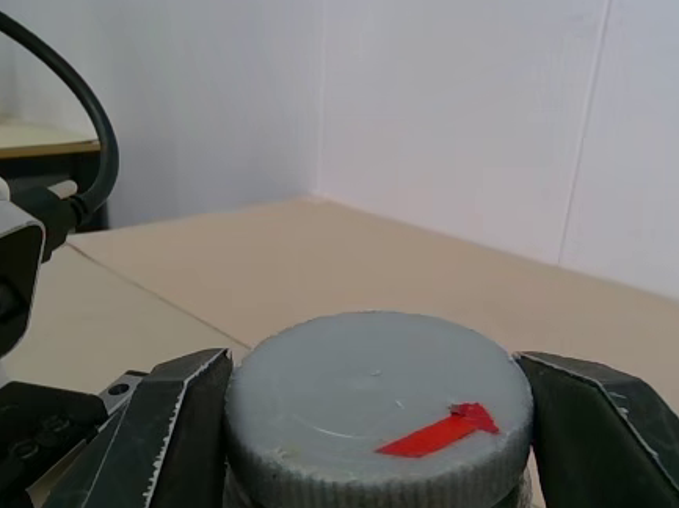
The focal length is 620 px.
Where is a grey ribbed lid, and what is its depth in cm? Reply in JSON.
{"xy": [372, 410], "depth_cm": 8.5}
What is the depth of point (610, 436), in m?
0.071
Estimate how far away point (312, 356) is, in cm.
9.9
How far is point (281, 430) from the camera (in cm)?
8.3
